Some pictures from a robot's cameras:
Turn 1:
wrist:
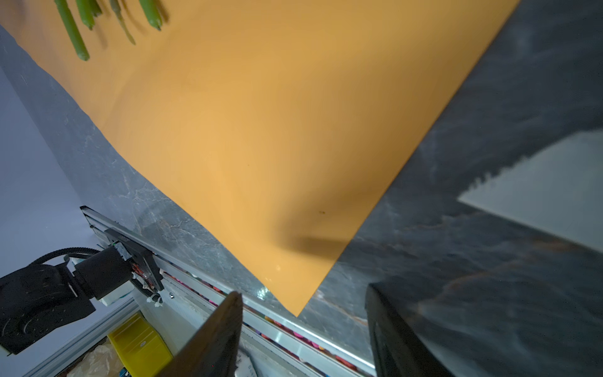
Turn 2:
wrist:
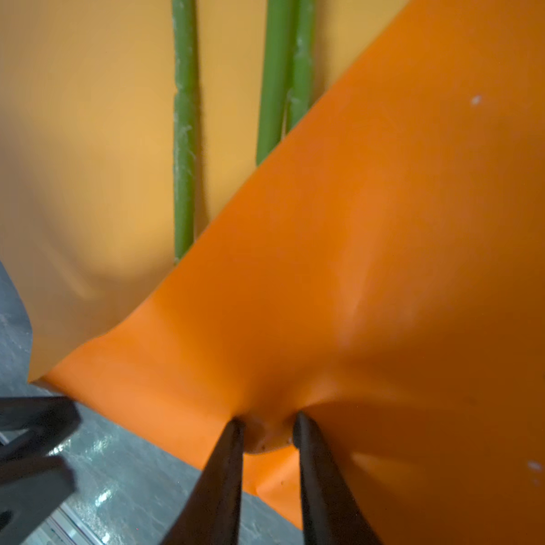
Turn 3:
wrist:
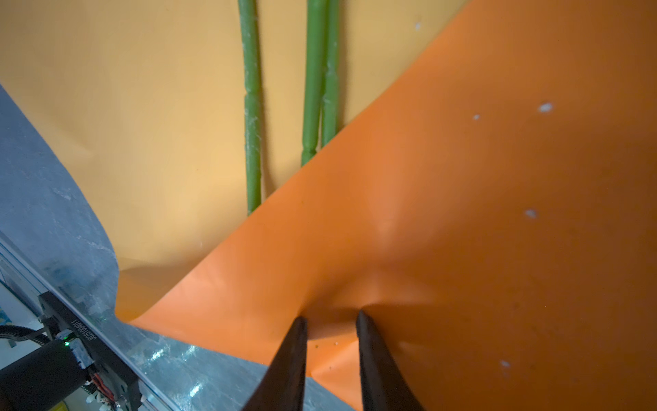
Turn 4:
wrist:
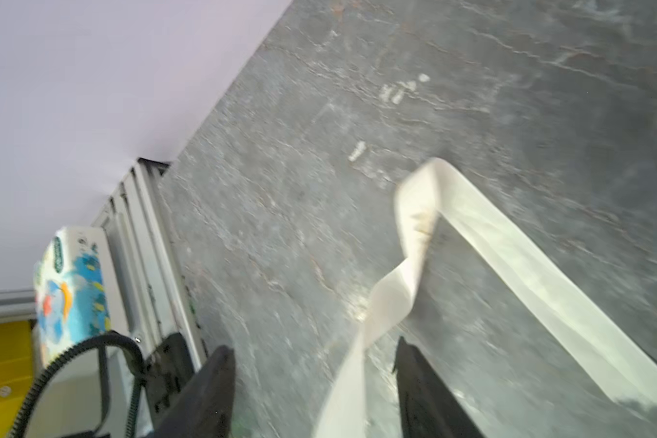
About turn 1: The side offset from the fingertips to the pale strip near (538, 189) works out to 2.3 inches right.
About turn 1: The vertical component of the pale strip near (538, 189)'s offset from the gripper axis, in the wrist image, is 2.5 inches up.
